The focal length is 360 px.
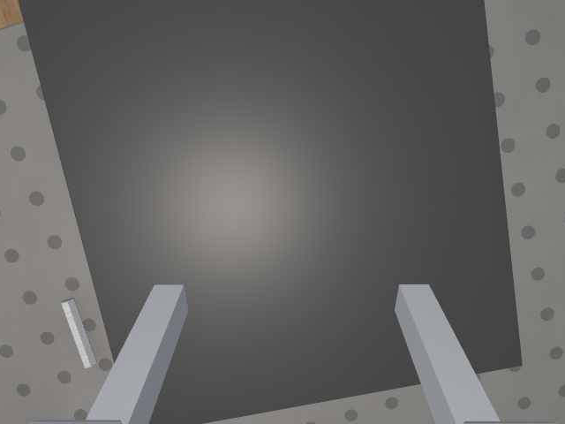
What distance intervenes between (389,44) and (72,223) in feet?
0.676

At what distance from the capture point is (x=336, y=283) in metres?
0.158

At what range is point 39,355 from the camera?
23.9 cm

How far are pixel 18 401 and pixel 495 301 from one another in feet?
0.966

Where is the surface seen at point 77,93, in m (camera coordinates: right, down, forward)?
(-0.083, -0.048, 0.147)

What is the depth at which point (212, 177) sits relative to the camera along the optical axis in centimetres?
15.2

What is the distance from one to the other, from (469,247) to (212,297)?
0.114 m

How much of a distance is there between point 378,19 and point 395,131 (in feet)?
0.145

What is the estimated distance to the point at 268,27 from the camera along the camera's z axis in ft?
0.473

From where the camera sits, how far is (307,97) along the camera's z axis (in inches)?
5.82

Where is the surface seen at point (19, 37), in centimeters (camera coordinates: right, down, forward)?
(-15.3, -10.1, 21.3)

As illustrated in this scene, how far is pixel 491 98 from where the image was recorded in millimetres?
148

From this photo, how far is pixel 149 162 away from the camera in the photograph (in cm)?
15.1

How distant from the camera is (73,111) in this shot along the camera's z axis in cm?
14.8

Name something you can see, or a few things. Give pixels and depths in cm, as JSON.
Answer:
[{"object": "box", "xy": [282, 185], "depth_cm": 15.2}]
